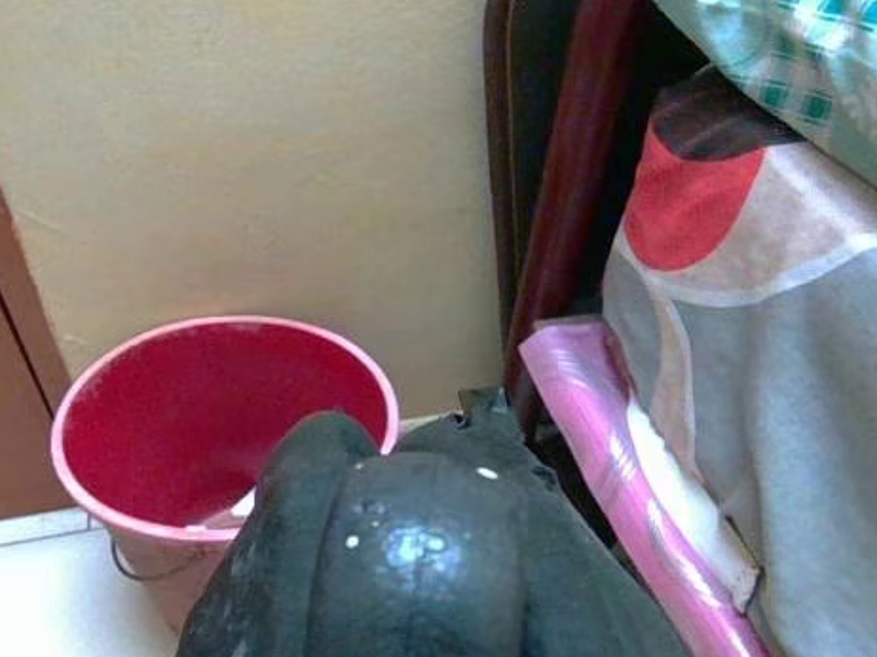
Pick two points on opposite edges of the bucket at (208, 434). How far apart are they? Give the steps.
Real size: about 26.4 cm
Edges: (105, 523), (327, 333)
Size in pixels = sqrt((327 - 105)^2 + (523 - 333)^2) = 292 px
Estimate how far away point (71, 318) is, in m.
0.762
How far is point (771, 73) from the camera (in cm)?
42.0
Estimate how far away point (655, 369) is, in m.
0.534
